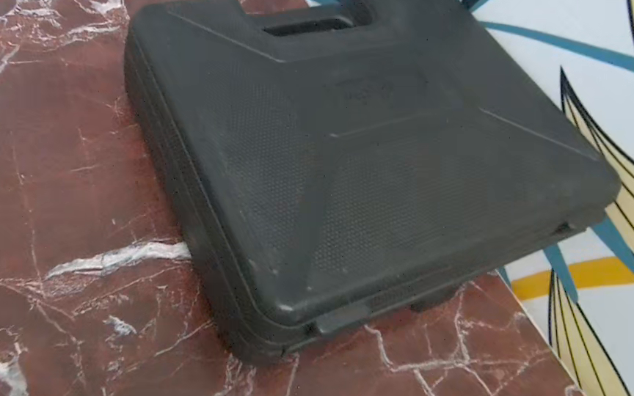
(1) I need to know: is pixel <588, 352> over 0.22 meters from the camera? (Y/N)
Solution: Y
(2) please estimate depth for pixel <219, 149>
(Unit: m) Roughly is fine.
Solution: 0.23
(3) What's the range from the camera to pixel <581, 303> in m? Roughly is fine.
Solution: 0.37
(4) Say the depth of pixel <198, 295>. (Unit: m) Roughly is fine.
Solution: 0.25
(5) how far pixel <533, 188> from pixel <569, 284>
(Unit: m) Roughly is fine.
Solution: 0.11
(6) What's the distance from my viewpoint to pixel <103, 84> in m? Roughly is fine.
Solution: 0.30
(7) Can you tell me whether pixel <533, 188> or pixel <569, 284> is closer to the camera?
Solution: pixel <533, 188>
